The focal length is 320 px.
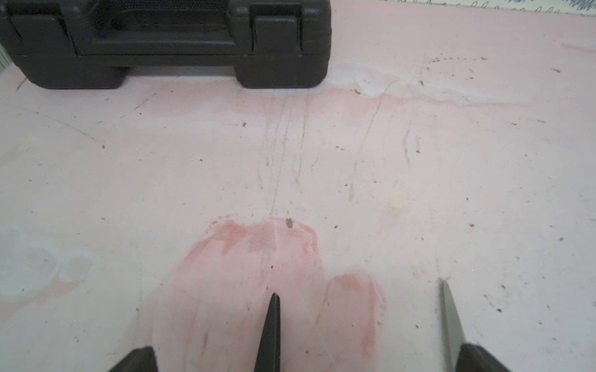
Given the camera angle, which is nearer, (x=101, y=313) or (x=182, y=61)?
(x=101, y=313)

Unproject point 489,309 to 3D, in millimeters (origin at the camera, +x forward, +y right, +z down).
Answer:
(158, 96, 58)

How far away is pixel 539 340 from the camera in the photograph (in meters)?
0.149

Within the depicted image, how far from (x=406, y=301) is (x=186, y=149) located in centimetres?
16.4

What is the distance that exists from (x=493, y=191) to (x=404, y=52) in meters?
0.153

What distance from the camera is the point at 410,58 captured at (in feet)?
0.936

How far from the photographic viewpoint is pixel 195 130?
0.231 metres

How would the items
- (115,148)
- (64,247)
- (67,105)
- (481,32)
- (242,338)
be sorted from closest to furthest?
1. (242,338)
2. (64,247)
3. (115,148)
4. (67,105)
5. (481,32)

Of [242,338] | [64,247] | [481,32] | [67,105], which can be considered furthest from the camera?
[481,32]

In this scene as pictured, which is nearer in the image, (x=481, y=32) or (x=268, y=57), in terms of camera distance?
(x=268, y=57)

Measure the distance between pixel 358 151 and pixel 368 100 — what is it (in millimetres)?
55

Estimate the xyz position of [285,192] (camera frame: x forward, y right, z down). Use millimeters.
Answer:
(200, -7, 3)

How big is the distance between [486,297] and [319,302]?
85mm

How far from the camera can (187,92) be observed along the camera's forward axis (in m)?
0.256

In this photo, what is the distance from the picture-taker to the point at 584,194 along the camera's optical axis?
0.652 ft

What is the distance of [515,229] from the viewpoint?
0.184m

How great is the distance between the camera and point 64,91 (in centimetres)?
25.7

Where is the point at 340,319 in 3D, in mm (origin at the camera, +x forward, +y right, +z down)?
(155, 21, 61)

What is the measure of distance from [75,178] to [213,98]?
10.6cm

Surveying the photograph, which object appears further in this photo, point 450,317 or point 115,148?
point 115,148

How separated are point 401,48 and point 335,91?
91 millimetres

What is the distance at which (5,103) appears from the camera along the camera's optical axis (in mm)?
249

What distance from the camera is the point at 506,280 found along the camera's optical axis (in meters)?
0.166
